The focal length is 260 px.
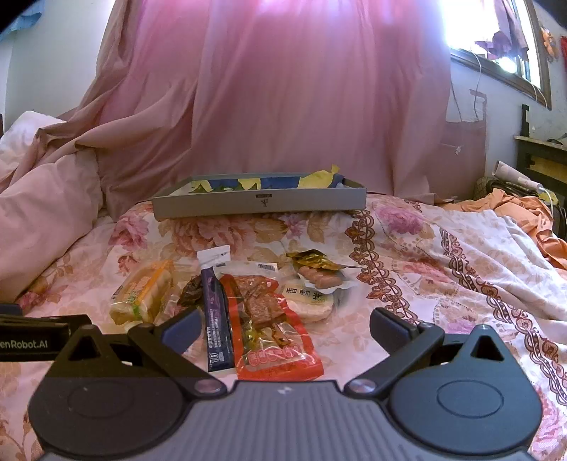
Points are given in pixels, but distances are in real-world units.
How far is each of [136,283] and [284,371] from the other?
19.5 centimetres

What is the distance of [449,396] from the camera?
45 millimetres

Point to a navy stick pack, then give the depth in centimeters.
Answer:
(216, 315), 26.6 centimeters

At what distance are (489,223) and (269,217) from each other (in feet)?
1.794

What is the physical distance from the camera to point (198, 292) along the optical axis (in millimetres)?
294

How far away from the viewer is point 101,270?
0.371 meters

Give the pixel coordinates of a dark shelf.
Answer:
(539, 153)

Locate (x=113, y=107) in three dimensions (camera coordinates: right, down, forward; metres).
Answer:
(-0.460, -0.371, 0.518)

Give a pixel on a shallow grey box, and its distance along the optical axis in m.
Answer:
(258, 204), 0.401 m

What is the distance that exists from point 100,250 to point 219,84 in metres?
0.515

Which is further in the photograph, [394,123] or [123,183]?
[394,123]

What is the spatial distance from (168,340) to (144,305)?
197mm

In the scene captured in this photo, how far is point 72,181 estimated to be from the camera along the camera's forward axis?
15.21 inches

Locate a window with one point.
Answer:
(466,23)

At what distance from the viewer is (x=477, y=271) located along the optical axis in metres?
0.361

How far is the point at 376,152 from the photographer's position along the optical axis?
2.412 ft

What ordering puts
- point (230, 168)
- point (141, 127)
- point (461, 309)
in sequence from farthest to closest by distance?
point (230, 168) → point (141, 127) → point (461, 309)

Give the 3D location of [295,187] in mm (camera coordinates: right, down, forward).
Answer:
(26, -145, 627)

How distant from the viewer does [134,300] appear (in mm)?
246

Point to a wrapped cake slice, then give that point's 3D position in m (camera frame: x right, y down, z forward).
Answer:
[143, 292], at (-0.158, 0.051, 0.260)

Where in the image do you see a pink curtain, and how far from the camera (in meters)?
(301, 99), 0.602 meters

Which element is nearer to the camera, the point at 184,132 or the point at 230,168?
the point at 184,132

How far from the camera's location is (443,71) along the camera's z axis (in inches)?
21.84
